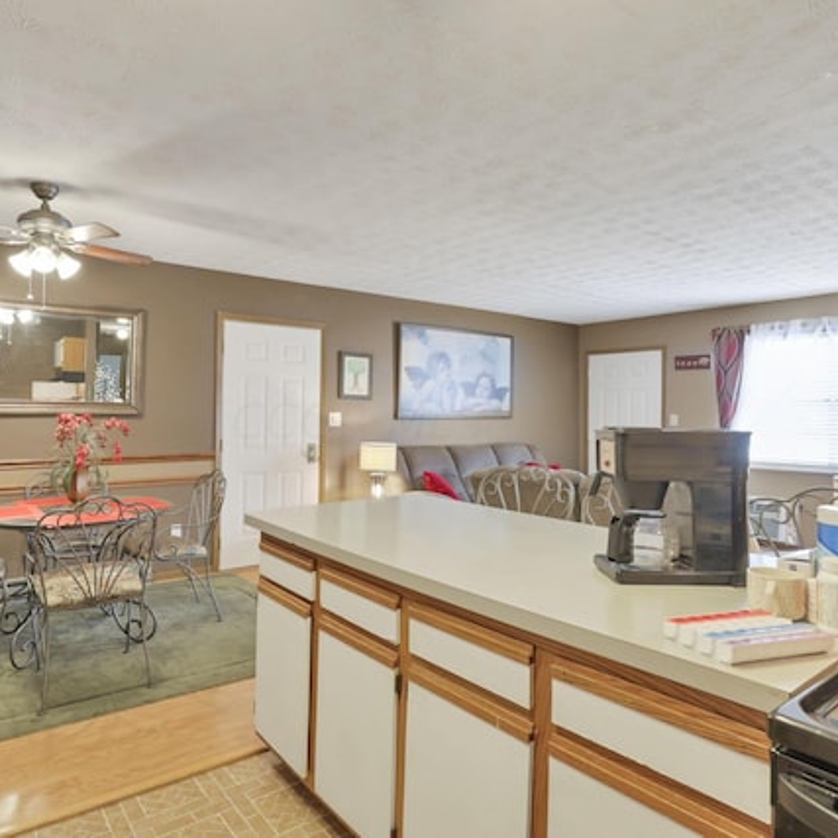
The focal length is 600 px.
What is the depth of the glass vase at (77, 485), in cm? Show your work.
Opposite edges: (78, 467), (78, 503)
Actual span ≈ 20.7 cm
Span in the image = 503 - 467 = 36 px
Depth = focal length · actual span / span in the image = 600 · 20.7 / 36 = 345.0 cm
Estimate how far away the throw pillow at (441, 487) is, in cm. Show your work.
Opposite edges: (422, 486), (461, 498)
Actual span ≈ 37.7 cm
Span in the image = √((461 - 422)² + (498 - 486)²) = 41 px
Depth = focal length · actual span / span in the image = 600 · 37.7 / 41 = 551.7 cm
